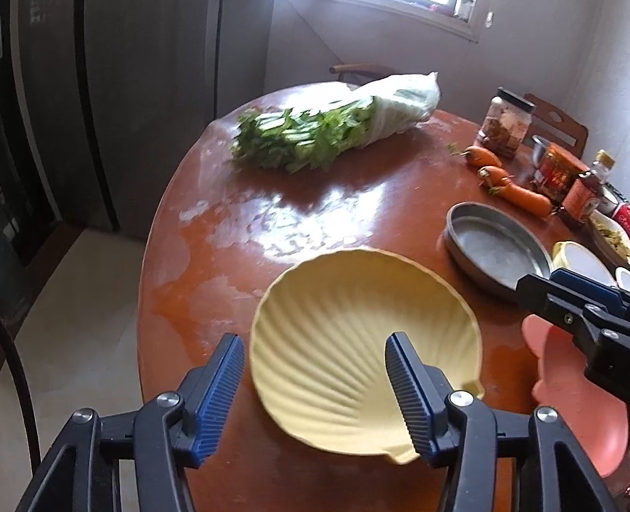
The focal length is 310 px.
- What's the distance from my viewpoint to the yellow shell plate at (361, 350), in inches? No need to be exact. Format: JSON
- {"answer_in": 7}
- Which is nearer to the camera, would you say: the round reddish wooden table at (230, 260) or the spot at pixel (468, 408)? Format: JSON
- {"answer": "spot at pixel (468, 408)"}
- What's the distance to the spot at pixel (401, 165) from the camera position, in inches? No need to be exact. Format: JSON
- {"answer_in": 16}
- Estimate the distance between the camera and the spot at pixel (154, 300). Answer in inches. No need to be exact. Format: JSON
- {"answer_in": 8}
- Say the depth of the spot at pixel (87, 275). Answer in inches. No need to be exact. Format: JSON
- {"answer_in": 40}
